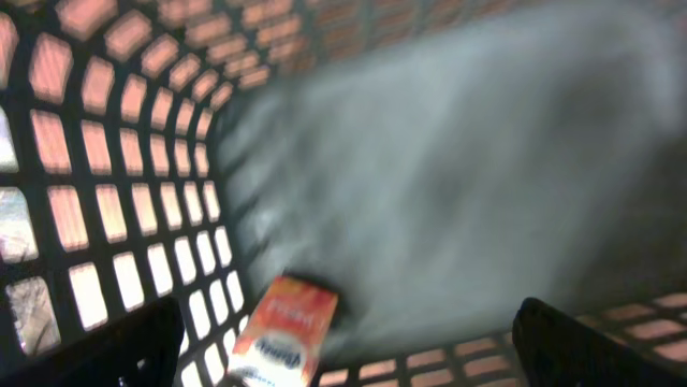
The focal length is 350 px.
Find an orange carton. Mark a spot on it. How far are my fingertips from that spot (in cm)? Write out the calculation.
Where the fingertips would meet: pixel (342, 317), depth ≈ 9.5 cm
Orange carton: pixel (275, 355), depth ≈ 21.7 cm
Ahead = object depth - fingertip depth = 21.7 - 9.5 = 12.2 cm
Right of the fingertips ≈ -4.3 cm
Down from the fingertips ≈ 6.7 cm
Straight-line distance = sqrt(ahead^2 + right^2 + down^2) = sqrt(12.2^2 + (-4.3)^2 + 6.7^2) = 14.6 cm
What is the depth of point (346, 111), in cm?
27.9
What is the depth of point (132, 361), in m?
0.079
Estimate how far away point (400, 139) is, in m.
0.276
